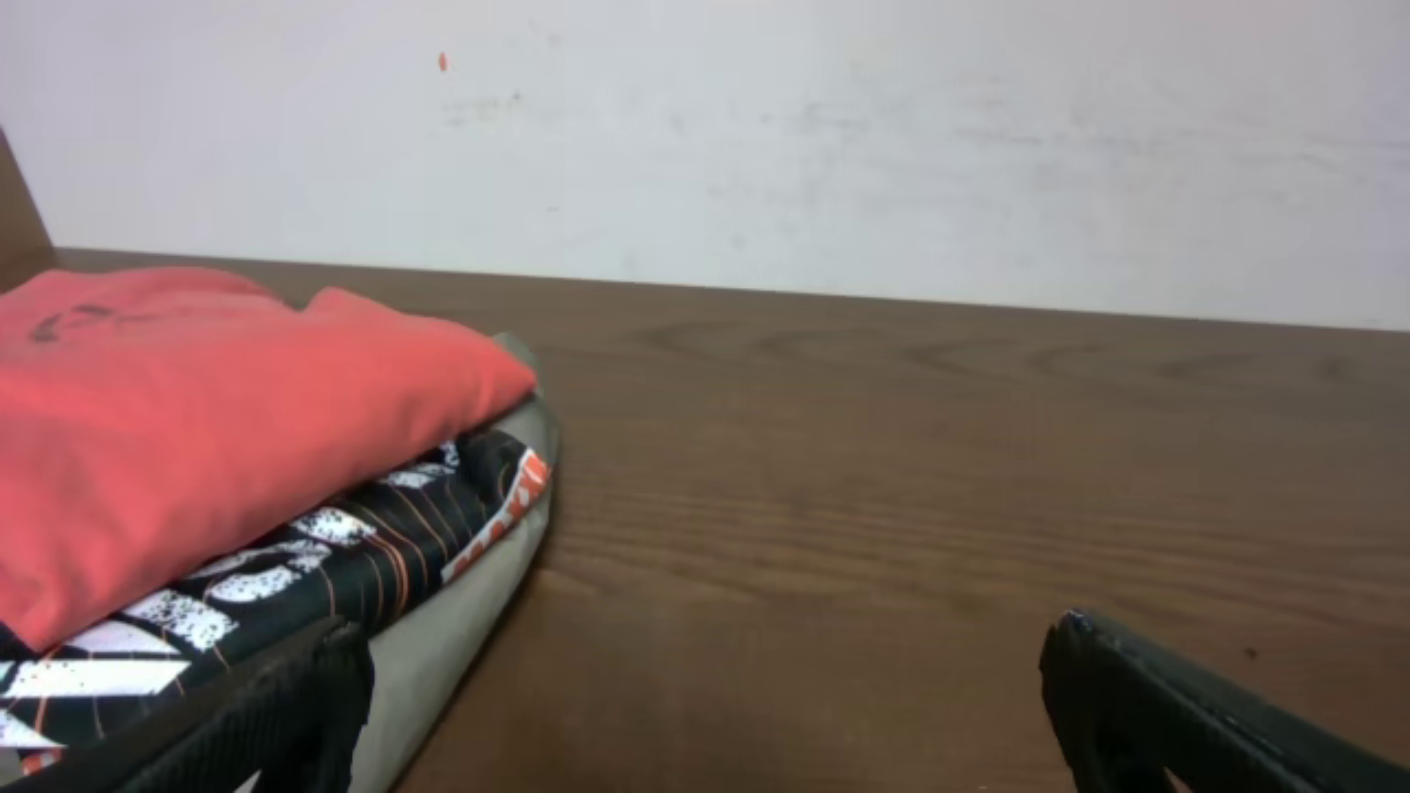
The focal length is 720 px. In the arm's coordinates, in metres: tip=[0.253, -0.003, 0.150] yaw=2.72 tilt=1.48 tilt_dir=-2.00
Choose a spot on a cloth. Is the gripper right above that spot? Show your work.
Cloth: at (203, 404)
Where the gripper would land: below the picture
Offset right in the picture ≈ -0.172 m
Offset up in the picture ≈ 0.146 m
Picture right, in the arm's axes = (cos(yaw), sin(yaw)) = (cos(2.72), sin(2.72)) = (-0.912, 0.409)
Picture up, in the arm's axes = (-sin(yaw), cos(yaw)) = (-0.409, -0.912)
Move = offset right × picture right + offset up × picture up = -0.172 × (-0.912, 0.409) + 0.146 × (-0.409, -0.912) = (0.097, -0.203) m
Target = tip + move = (0.253, -0.003) + (0.097, -0.203) = (0.350, -0.206) m
Length of the move = √(0.097² + (-0.203)²) = 0.225 m
Lined up (within 0.02 m)? 0.225 ≥ 0.02, so no
